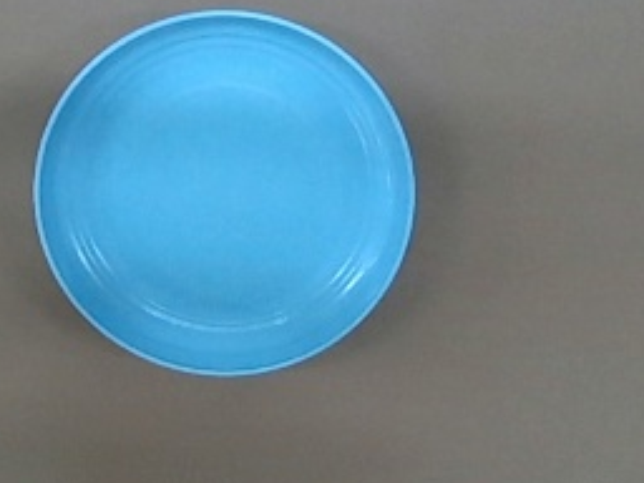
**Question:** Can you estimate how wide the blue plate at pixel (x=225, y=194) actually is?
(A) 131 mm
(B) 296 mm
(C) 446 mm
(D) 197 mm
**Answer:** D

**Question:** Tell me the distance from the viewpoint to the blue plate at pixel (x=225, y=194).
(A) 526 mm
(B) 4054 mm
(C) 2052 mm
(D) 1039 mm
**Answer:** A

